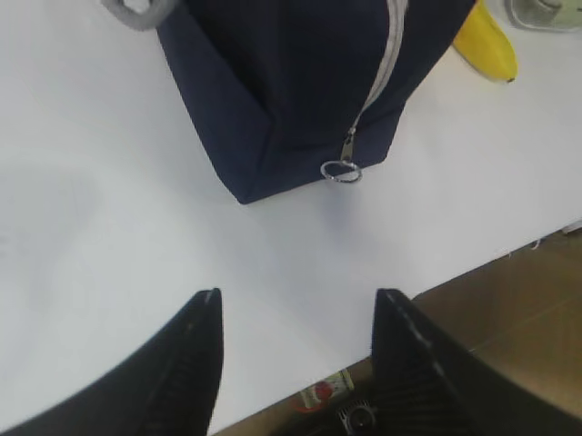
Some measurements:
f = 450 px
### In the wrist image, what vertical offset does the bag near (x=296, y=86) have from the end effector's pointing axis (centimetres)? Positive means up.
5.0

### Advance the TCP 30 centimetres along its approach direction: would it remain short of the looped grey handle near (x=148, y=20)? Write 1 for yes and 0 for no.
0

### Vertical offset of the looped grey handle near (x=148, y=20) w.r.t. gripper axis, end-effector frame. Measure in centimetres. Positive means up.
8.1

### Is the bag beyond where the jaws end up after a 7 centimetres advance along their pointing direction? Write 1 for yes and 0 for no.
1

